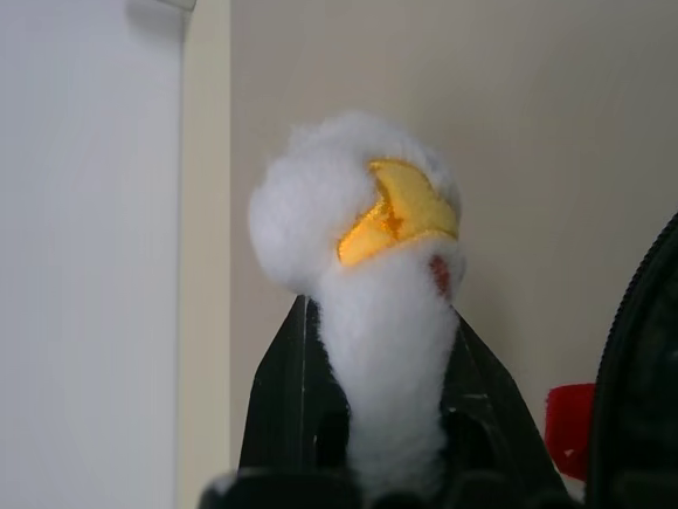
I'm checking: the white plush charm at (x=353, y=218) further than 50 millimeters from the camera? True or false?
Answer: True.
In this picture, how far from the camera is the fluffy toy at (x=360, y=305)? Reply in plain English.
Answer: 62 millimeters.
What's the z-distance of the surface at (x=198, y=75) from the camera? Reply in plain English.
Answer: It's about 545 millimeters away.
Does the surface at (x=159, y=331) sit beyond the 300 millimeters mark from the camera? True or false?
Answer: True.
